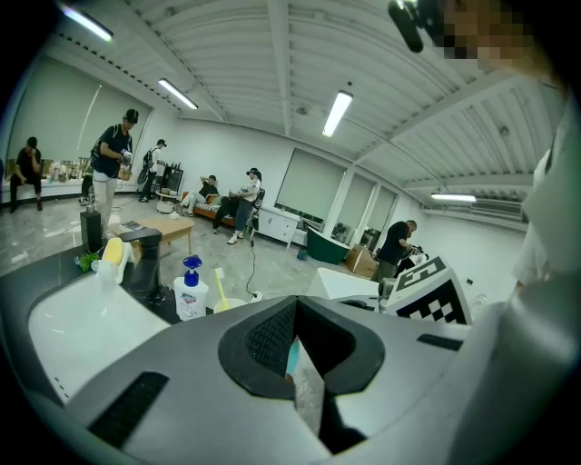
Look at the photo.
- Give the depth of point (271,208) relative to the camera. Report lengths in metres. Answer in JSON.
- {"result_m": 3.12}
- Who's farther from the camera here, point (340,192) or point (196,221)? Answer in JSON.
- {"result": "point (340,192)"}
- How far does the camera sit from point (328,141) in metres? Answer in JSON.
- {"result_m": 3.00}
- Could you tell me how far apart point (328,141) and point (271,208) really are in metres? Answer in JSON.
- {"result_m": 2.19}
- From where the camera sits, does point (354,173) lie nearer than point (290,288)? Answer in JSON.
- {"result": false}
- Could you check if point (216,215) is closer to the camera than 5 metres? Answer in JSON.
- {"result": true}
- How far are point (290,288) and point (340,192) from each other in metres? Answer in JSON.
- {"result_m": 2.84}
